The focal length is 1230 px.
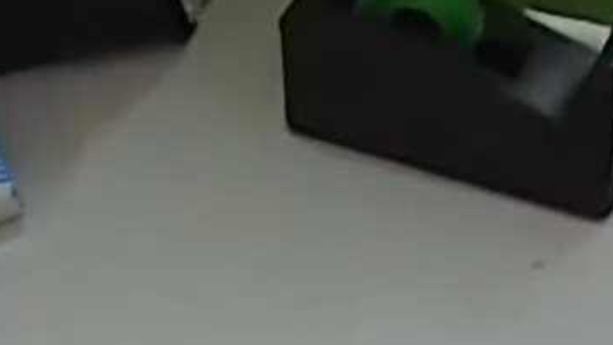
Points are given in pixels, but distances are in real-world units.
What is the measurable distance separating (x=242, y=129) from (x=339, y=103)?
0.065 m

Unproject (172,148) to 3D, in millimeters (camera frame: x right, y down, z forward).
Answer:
(-68, -12, 623)

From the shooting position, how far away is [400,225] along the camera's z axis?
22.84 inches

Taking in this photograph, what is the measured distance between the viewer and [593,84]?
0.518 meters

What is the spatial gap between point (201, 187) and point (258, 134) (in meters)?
0.060

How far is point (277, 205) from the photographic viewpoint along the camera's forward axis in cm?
60.4

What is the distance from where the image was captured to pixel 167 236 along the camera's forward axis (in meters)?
0.655

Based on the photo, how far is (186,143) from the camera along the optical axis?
0.619 metres

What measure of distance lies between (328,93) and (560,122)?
0.324 feet

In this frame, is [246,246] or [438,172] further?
[246,246]

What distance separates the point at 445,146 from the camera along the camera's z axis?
537 millimetres

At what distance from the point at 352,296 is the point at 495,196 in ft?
0.369

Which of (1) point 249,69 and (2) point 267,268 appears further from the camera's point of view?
(2) point 267,268

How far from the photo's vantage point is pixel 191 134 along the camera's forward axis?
614mm

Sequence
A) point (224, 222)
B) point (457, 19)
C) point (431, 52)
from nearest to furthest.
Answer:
point (431, 52) < point (457, 19) < point (224, 222)

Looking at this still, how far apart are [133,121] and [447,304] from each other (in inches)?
7.11

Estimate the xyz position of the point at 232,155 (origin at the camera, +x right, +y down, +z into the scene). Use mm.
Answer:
(-36, -8, 600)

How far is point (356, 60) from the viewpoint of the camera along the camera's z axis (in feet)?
1.714

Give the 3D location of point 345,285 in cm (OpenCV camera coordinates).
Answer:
(2.0, 5.7, 62.1)

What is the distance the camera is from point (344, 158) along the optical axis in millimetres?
565

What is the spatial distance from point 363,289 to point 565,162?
0.463 ft

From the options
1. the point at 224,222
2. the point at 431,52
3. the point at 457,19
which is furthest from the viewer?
the point at 224,222

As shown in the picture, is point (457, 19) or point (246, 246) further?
point (246, 246)
